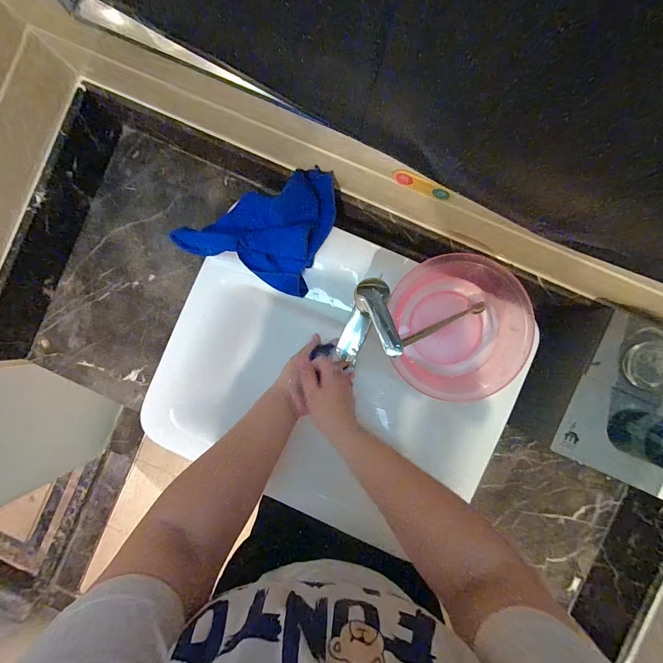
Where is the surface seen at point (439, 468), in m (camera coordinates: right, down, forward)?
(0.184, 0.233, 0.558)

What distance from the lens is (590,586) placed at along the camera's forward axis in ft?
2.01

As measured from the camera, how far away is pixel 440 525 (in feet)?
1.21

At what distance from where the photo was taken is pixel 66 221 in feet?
2.06

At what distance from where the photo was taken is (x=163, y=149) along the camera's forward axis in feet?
2.12

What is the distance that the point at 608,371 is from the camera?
1.594 ft

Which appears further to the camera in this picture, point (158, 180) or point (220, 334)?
point (158, 180)

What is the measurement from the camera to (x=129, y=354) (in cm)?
65.8

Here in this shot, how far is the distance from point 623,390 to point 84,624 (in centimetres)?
66.4

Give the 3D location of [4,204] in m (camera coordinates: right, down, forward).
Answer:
(-0.533, -0.207, 0.534)

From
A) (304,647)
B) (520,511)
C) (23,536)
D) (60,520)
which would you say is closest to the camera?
(304,647)

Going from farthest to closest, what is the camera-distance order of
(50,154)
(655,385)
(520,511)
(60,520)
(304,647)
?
(60,520) > (520,511) > (50,154) > (655,385) > (304,647)

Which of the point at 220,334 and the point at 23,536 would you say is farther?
the point at 23,536

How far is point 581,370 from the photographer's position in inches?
19.50

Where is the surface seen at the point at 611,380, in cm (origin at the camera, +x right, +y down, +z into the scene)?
(41.5, 7.2, 48.8)

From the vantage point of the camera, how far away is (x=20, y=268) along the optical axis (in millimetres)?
589

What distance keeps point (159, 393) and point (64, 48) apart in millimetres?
565

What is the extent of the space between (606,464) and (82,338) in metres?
0.95

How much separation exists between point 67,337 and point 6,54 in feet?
1.51

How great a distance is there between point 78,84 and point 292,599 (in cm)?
79.8

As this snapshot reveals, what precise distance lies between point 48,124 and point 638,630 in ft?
4.19

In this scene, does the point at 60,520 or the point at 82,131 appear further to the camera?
the point at 60,520

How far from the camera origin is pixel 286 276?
0.53 meters
